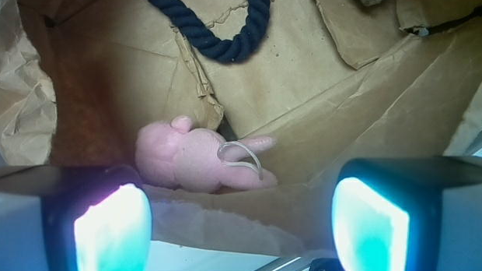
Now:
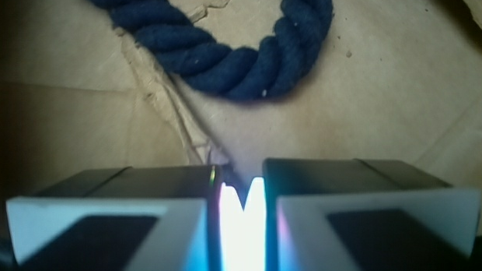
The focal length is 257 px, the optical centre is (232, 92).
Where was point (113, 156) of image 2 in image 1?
[165, 85]
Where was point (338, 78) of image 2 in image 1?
[269, 65]
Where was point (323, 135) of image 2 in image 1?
[256, 90]
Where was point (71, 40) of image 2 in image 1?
[148, 27]
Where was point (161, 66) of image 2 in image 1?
[190, 48]
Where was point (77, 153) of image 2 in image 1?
[148, 81]
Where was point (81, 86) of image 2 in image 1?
[152, 51]
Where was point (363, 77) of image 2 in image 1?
[281, 67]
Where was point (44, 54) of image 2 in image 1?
[134, 32]
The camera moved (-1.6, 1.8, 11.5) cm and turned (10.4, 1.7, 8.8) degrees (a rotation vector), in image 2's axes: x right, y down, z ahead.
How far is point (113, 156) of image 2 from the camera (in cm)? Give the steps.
In image 1: (165, 85)
Lens distortion: small
Without the rotation = (165, 85) rotated by (-10.4, -1.7, -8.8) degrees = (159, 143)
Shift in x = 159 - 113 = 46 px
Pixels from centre = 159 - 232 = -73 px
Depth = (focal length * move right - pixels from centre * move ahead) / shift = (257 * (-1.6) - (-73) * 11.5) / 46 = (-411.2 - (-839.5)) / 46 = 428.3 / 46 = 9.3 cm
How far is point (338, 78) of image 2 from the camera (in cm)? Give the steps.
In image 1: (269, 65)
Lens distortion: small
Without the rotation = (269, 65) rotated by (-10.4, -1.7, -8.8) degrees = (260, 107)
Shift in x = 260 - 338 = -78 px
Pixels from centre = 260 - 232 = 28 px
Depth = (focal length * move right - pixels from centre * move ahead) / shift = (257 * (-1.6) - 28 * 11.5) / (-78) = (-411.2 - 322) / (-78) = -733.2 / (-78) = 9.4 cm
